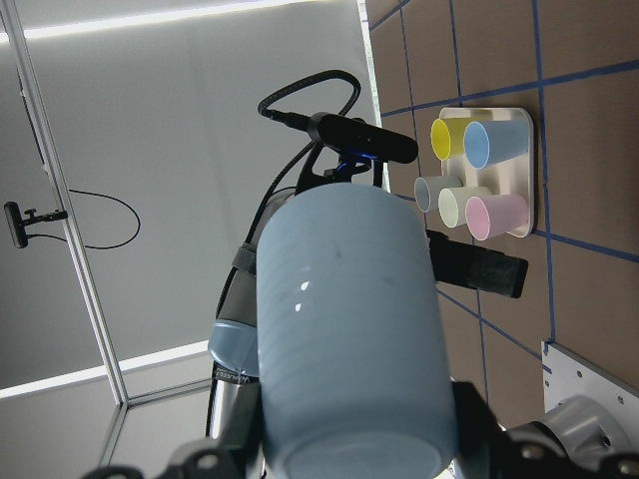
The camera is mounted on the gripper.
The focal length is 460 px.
### Tell me by how much the spot at pixel (413, 25) is farther from the camera than the spot at pixel (410, 210). Don't use digits.
eight hundred eighty-three millimetres

### Compared to the spot at pixel (569, 102), how much farther from the lens is the spot at pixel (455, 176)? Don't use digits.
three hundred fifty-five millimetres

### How far back from the lens is the spot at pixel (166, 191)? Don't use digits.
one thousand six hundred sixty-one millimetres

